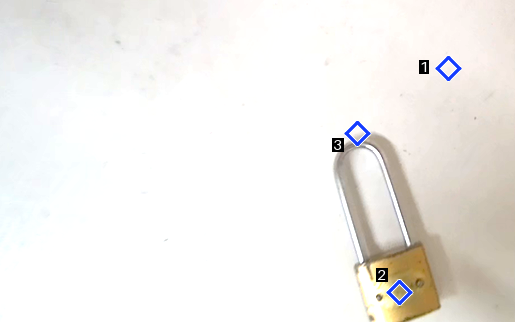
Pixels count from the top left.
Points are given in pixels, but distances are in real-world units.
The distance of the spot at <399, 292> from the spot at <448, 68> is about 96 mm.
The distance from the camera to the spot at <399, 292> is 142 mm.
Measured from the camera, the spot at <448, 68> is 155 mm away.
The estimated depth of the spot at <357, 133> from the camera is 165 mm.
